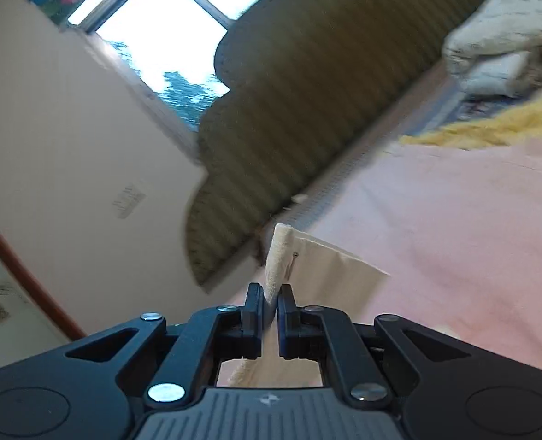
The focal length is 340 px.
(1) What depth would a depth sensor at the camera report for the spot at 292,123 (metres)? Round it.
Solution: 1.5 metres
(2) Work out how far the spot at 187,217 is from the camera's viewpoint. Answer in metres. Round it.
Solution: 1.5 metres
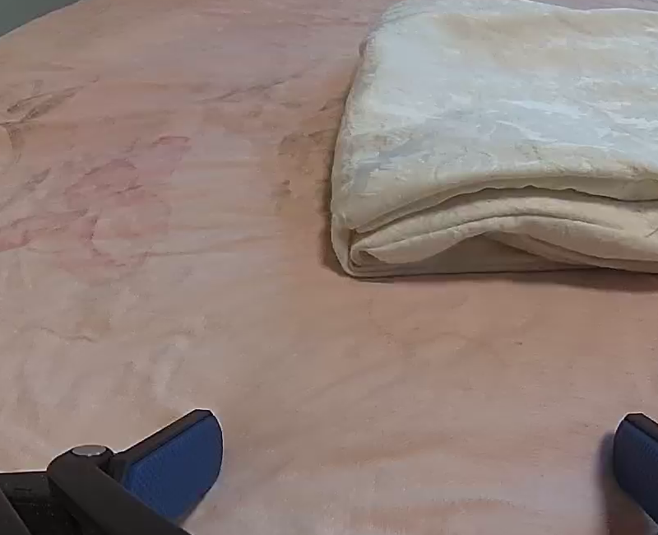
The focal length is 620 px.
(3) What depth would a depth sensor at the camera report for the spot at 569,48 (metres)? Round it.
Solution: 0.3 metres
(4) Work out how far the spot at 44,292 is from the camera's viewpoint. Answer in metres. Round it.
Solution: 0.2 metres
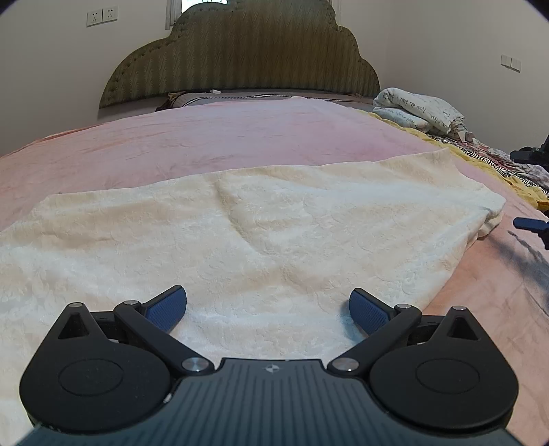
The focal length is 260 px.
(5) What depth would a depth sensor at the camera report for the spot at 247,132 (metres)? Round it.
Solution: 0.4 metres
(6) Work out how far the spot at 180,132 is from the camera's viewpoint. Answer in metres. Round it.
Solution: 0.4 metres
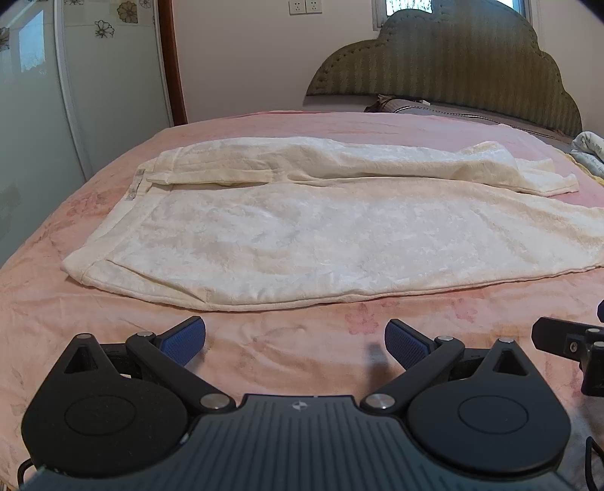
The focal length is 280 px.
(7) What depth would a depth sensor at the camera report for the spot at 227,197 (metres)? Round it.
Solution: 0.3 metres
(8) Work out how far the spot at 354,59 is from the camera's viewpoint. Answer in metres. Round it.
Solution: 1.2 metres
